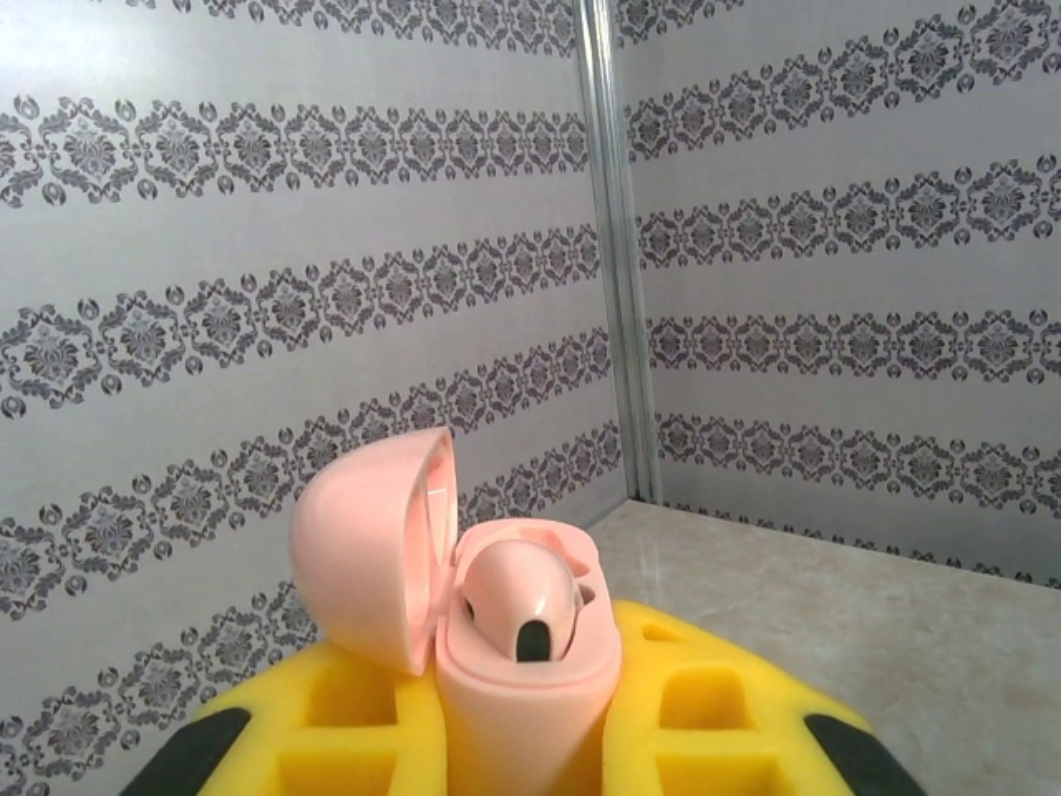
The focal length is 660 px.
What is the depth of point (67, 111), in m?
0.444
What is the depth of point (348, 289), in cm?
60.8
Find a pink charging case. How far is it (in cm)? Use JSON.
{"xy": [382, 563], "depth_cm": 6.4}
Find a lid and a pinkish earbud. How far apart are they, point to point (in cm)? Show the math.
Lid: pixel (373, 529), depth ≈ 6.6 cm
Pinkish earbud: pixel (521, 589), depth ≈ 6.9 cm
Gap across the image ≈ 1.6 cm
Depth gap = 6.9 - 6.6 = 0.3 cm
Total distance = sqrt(gap across the image^2 + depth gap^2) = sqrt(1.6^2 + 0.3^2) = 1.6 cm
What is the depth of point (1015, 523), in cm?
64.3
